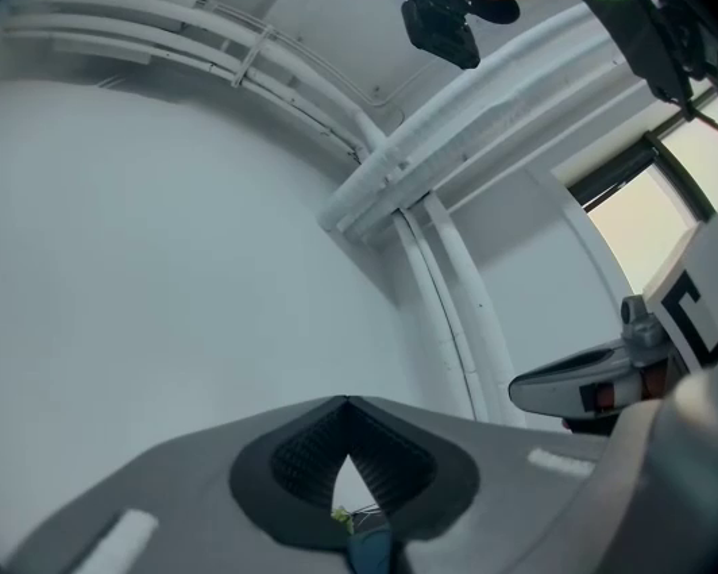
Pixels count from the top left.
**Question:** So which is further, the point at [443, 174] or the point at [163, 363]?
**Answer:** point at [443, 174]

**Question:** How far does the point at [356, 197] lie from the point of view of this shot in millimeters? Number only.
**Answer:** 943

**Question:** Distance of the point at [320, 342] from the lens in millimeters? Number only.
**Answer:** 715

**Question:** Is the camera closer to the point at [328, 227] than to the point at [369, 174]? Answer yes or no.
**Answer:** No

**Question:** Camera distance of the point at [501, 168] in millimeters? Number only.
**Answer:** 890

**Question:** What's the straight distance from the point at [501, 168] over to the point at [328, 227] in millimeters? Number only.
**Answer:** 989

